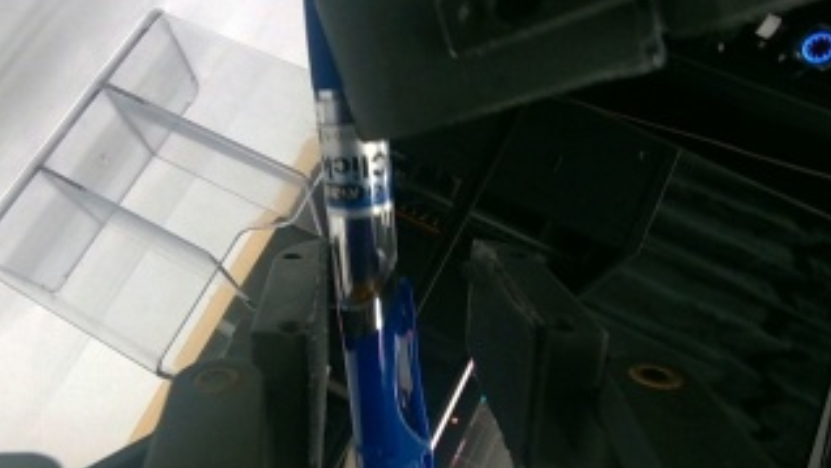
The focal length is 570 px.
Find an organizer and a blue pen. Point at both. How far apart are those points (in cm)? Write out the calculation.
Organizer: at (160, 186), depth: about 20.7 cm
Blue pen: at (374, 296), depth: about 8.2 cm
Gap across the image: about 7.9 cm
Depth gap = 20.7 - 8.2 = 12.5 cm
Distance = sqrt(gap across the image^2 + depth gap^2) = sqrt(7.9^2 + 12.5^2) = 14.8 cm
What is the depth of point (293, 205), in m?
0.202
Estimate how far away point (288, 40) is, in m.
0.350
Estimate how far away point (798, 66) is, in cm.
123.5
